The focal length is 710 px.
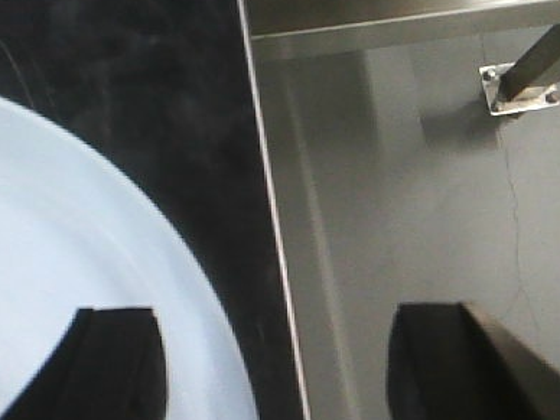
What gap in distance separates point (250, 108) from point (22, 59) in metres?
0.059

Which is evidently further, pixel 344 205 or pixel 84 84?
pixel 344 205

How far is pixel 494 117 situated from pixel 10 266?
996 millimetres

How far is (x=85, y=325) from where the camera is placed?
10.8cm

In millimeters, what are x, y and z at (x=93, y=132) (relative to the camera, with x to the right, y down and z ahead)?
(-46, -19, 173)

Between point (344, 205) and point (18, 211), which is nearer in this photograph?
point (18, 211)

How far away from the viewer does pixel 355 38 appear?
65.4 cm

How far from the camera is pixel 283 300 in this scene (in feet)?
0.562

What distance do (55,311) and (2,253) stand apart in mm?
19

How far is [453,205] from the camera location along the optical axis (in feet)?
3.404

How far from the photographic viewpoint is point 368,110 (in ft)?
3.490

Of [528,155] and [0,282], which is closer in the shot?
[0,282]

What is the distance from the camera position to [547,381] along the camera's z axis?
3.64 inches

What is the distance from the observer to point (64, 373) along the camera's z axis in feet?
0.319

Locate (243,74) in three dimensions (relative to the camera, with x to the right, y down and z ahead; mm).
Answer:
(-9, -35, 181)

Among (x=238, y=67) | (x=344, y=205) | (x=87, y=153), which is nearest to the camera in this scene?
(x=87, y=153)

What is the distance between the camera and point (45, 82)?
0.176m

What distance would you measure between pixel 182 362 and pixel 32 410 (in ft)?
0.240

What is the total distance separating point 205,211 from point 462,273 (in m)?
0.892

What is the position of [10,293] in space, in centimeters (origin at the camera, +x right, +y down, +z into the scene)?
(-6.1, 1.9, 16.4)

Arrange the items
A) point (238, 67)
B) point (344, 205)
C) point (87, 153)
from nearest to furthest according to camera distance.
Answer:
1. point (87, 153)
2. point (238, 67)
3. point (344, 205)

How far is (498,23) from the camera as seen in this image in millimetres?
683
